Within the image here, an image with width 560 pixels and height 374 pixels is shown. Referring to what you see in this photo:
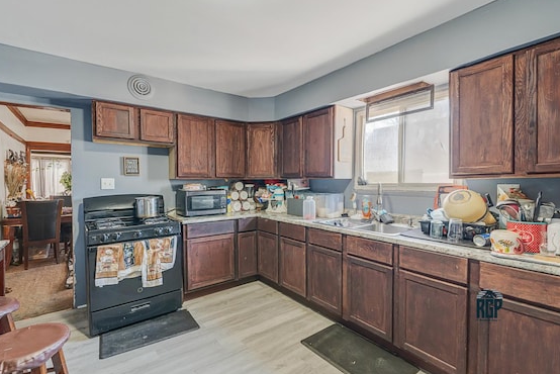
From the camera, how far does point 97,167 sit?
292 centimetres

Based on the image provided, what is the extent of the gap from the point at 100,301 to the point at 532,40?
3.62 metres

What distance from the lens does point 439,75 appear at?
2.11 meters

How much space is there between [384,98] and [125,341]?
3154mm

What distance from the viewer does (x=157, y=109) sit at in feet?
9.96

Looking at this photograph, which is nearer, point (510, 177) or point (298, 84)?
point (510, 177)

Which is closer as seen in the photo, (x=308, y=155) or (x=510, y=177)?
(x=510, y=177)

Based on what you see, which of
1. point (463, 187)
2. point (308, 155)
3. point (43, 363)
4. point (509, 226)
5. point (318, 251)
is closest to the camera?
point (43, 363)

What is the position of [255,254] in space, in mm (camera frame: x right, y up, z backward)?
(-317, -852, -3413)

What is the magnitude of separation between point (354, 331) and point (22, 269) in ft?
15.5

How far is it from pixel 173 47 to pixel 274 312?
2.65m

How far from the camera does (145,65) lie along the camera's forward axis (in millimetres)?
2668

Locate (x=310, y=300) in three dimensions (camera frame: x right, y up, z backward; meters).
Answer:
(0.31, -1.15, -2.73)

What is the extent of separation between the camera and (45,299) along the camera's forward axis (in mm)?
2953

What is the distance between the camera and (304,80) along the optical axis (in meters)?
3.13

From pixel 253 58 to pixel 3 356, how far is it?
100 inches

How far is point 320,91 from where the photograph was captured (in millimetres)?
3010

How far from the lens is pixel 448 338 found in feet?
5.64

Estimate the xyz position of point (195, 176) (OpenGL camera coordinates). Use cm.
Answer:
(-104, 13, -331)

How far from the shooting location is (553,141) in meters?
1.55

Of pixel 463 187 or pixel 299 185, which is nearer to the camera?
pixel 463 187

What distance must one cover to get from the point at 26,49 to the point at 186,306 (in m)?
2.76

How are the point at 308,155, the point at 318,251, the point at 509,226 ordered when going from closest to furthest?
the point at 509,226
the point at 318,251
the point at 308,155
